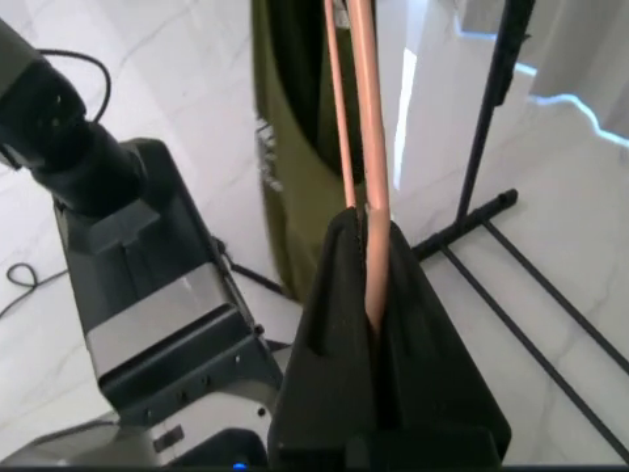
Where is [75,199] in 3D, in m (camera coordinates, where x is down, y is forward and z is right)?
(-0.038, 0.443, -0.250)

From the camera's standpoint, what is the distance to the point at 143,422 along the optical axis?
0.39m

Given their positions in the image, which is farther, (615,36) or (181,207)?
(615,36)

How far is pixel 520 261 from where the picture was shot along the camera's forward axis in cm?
108.4

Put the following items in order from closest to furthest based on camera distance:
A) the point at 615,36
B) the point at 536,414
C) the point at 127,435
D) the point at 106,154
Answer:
1. the point at 127,435
2. the point at 106,154
3. the point at 536,414
4. the point at 615,36

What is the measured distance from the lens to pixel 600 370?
0.93 m

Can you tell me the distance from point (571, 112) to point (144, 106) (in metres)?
1.47

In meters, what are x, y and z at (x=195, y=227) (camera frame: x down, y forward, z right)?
(-0.009, 0.456, -0.128)

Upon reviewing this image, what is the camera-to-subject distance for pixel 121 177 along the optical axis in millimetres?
456

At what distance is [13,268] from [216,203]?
629 mm

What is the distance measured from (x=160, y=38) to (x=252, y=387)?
179.6 cm

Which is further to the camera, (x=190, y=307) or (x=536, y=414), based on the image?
(x=536, y=414)

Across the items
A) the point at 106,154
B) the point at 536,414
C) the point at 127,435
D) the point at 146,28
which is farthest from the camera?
the point at 146,28

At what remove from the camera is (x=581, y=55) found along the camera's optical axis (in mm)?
1212

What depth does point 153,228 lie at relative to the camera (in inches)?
18.12

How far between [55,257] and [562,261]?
4.667 ft

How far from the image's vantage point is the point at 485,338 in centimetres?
100.9

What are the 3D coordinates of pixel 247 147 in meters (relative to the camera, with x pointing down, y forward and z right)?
(-0.293, 1.406, -0.226)

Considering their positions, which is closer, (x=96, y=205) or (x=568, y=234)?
(x=96, y=205)

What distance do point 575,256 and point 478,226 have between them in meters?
0.25

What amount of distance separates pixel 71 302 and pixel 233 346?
0.98m

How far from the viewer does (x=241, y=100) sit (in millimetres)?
1519

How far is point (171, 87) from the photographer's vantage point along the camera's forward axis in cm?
161.4
